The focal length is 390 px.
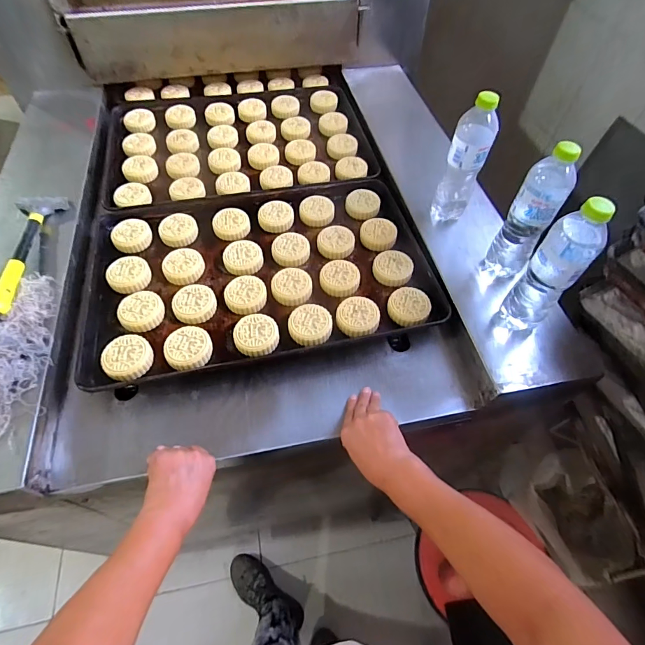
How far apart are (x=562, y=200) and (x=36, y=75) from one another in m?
1.249

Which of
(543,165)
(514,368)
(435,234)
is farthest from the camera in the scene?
(435,234)

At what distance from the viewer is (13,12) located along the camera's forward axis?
0.911 metres

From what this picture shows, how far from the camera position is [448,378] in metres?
0.644

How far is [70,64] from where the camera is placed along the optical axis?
0.993m

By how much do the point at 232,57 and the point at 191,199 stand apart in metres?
0.456

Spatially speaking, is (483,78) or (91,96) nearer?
(91,96)

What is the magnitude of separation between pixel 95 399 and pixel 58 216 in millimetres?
393

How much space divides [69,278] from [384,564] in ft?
3.849

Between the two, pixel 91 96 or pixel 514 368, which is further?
pixel 91 96

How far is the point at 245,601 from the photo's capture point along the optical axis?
111.5 centimetres

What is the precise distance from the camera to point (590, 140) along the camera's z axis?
47.62 inches

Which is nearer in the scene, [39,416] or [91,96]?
[39,416]

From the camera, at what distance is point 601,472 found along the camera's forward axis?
732 mm

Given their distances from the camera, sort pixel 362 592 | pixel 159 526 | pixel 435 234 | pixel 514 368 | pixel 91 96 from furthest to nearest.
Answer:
pixel 362 592 > pixel 91 96 > pixel 435 234 > pixel 514 368 > pixel 159 526

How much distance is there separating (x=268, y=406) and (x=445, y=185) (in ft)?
1.662

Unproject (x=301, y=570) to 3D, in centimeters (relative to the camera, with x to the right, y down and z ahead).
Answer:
(-6.3, 75.8, 120.2)

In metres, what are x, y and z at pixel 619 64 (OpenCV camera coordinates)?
(0.824, -0.716, 1.092)

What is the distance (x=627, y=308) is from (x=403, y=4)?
3.071 feet

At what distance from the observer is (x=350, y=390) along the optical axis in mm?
624

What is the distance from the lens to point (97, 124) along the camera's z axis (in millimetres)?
946

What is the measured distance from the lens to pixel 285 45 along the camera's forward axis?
1.018m

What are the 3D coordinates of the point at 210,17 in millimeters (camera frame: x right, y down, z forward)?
(-268, -735, 946)
